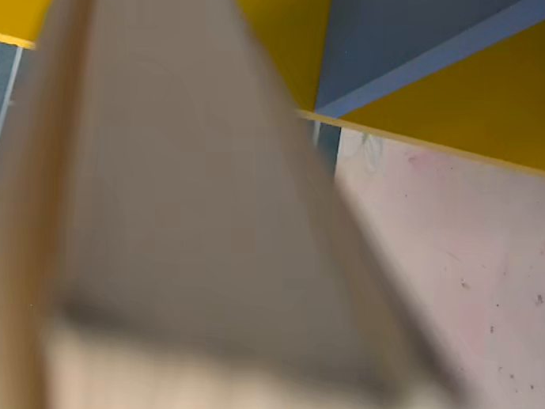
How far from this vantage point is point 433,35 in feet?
0.66

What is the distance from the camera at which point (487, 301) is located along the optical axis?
14.73 inches

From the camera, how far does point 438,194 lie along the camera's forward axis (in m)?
0.44

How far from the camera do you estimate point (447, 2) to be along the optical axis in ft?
0.64

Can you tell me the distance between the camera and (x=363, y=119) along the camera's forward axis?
0.30 m

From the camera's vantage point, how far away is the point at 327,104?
0.27m

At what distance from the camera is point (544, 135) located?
324mm
